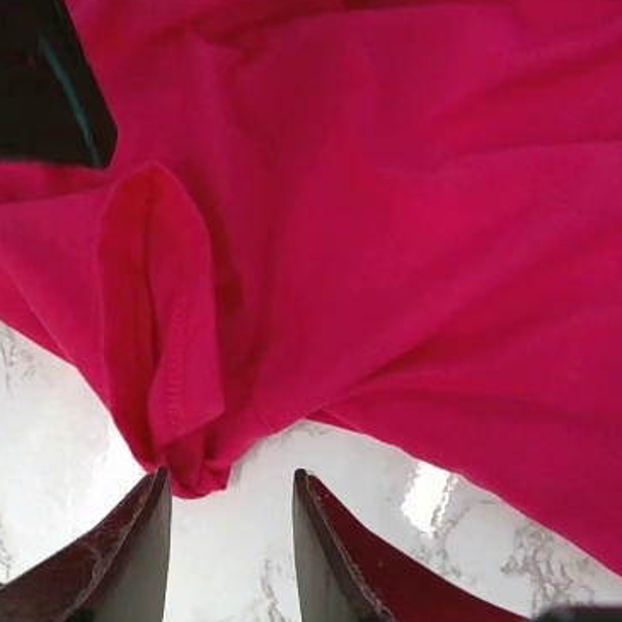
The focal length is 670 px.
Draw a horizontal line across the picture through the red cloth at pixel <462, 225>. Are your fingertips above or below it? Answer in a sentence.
In the picture, the fingertips are below the red cloth at pixel <462, 225>.
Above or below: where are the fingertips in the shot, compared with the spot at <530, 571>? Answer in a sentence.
The fingertips appear above the spot at <530, 571> in the shot.
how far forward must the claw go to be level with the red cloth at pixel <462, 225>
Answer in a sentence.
Only counting the approach direction, the red cloth at pixel <462, 225> is forward of the fingertip plane by 0.129 m.
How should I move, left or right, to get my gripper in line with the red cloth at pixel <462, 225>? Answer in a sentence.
The red cloth at pixel <462, 225> lies to the gripper's right.
